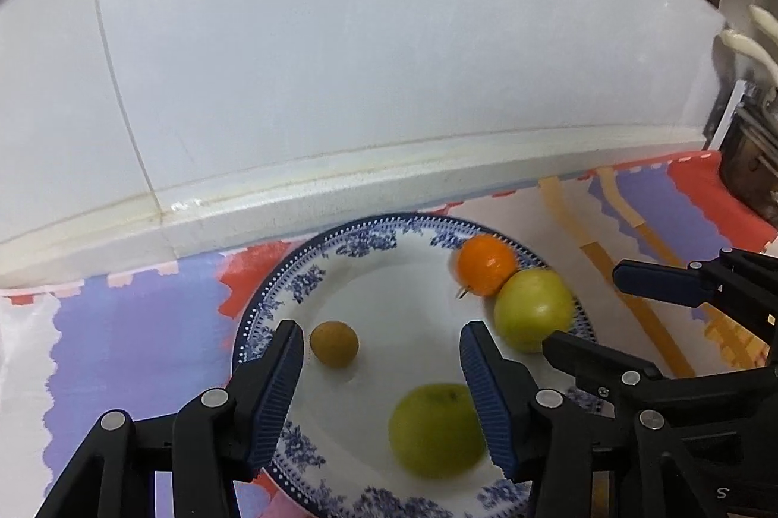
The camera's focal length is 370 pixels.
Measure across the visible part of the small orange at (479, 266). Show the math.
True span: about 3.9 cm
Edge pixels: (463, 285), (504, 241)
Span in the image = sqrt((504 - 463)^2 + (285 - 241)^2) = 60 px
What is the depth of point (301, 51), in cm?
19.0
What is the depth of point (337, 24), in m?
0.18
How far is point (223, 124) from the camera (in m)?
0.20
